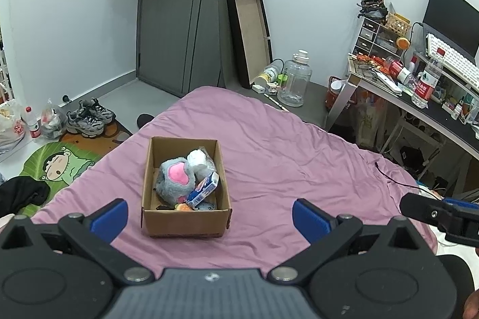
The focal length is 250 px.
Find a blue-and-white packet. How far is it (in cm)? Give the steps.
Position in the image: (204, 189)
Opposite edges: (188, 206), (218, 174)
Apparent span = sqrt((218 - 188)^2 + (206 - 174)^2) = 44 px
Real span ≈ 8.7 cm
Distance = focal length * real span / apparent span = 250 * 8.7 / 44 = 49.4 cm
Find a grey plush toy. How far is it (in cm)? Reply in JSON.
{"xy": [173, 182], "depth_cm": 49.0}
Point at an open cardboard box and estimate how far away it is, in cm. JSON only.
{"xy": [185, 223], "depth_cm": 43.0}
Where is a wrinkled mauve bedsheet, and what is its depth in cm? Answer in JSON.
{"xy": [281, 159], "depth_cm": 68.8}
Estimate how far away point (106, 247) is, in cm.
6.9
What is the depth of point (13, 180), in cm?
89.6
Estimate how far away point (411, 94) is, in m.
0.704
